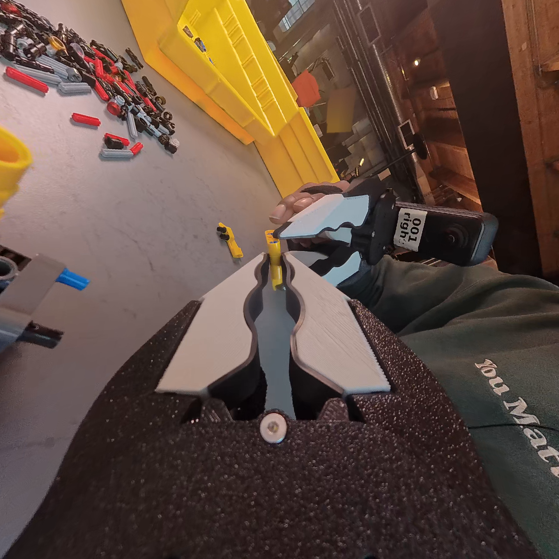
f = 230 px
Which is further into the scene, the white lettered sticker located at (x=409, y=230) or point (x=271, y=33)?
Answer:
Between the white lettered sticker located at (x=409, y=230) and point (x=271, y=33), the object deeper in the scene is point (x=271, y=33).
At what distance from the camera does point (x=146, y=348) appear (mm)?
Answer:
From the viewpoint of this photo, point (x=146, y=348) is 74 mm away.
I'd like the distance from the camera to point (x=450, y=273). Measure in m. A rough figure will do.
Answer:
The distance from the camera to point (x=450, y=273) is 0.37 m.
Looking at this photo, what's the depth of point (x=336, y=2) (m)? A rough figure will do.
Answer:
Point (x=336, y=2) lies at roughly 3.83 m from the camera.
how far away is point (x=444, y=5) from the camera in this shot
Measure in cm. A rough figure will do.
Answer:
The camera sees point (x=444, y=5) at a depth of 276 cm.
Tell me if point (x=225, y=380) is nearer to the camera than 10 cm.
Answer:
yep
